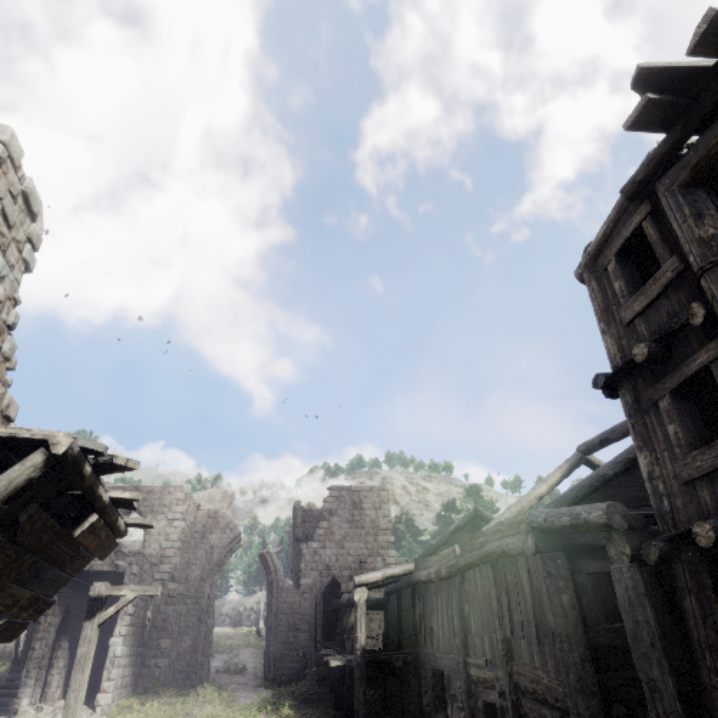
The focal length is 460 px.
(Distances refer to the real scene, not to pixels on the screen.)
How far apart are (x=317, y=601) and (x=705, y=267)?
26253 millimetres

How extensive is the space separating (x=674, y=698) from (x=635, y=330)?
17.7ft

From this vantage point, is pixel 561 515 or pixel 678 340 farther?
pixel 561 515

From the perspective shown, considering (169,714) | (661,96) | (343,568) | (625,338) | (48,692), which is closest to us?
(661,96)

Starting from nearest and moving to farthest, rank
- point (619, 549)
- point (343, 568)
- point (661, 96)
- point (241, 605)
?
point (661, 96) → point (619, 549) → point (343, 568) → point (241, 605)

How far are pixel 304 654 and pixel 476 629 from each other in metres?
17.4

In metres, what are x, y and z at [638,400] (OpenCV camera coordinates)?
(4.60, 0.72, 7.76)

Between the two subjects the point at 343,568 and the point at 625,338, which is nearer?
the point at 625,338

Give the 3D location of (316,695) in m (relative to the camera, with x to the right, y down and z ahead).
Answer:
(-1.97, 15.25, 19.83)

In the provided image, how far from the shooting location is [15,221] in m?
7.88

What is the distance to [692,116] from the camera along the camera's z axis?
7022mm

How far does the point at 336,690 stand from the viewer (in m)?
18.7

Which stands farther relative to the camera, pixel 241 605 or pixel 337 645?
pixel 241 605

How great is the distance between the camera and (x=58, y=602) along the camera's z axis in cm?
1991

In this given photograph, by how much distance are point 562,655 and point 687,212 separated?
24.6 feet

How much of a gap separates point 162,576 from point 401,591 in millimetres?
14559

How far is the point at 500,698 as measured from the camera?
9931mm

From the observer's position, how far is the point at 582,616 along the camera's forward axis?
27.9 ft

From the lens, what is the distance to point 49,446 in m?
5.88

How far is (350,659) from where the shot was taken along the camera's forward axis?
15880 millimetres

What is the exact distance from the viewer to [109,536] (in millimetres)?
8827

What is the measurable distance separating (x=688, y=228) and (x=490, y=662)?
10038 mm

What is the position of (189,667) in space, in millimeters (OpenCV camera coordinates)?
(-9058, 16504, 23257)
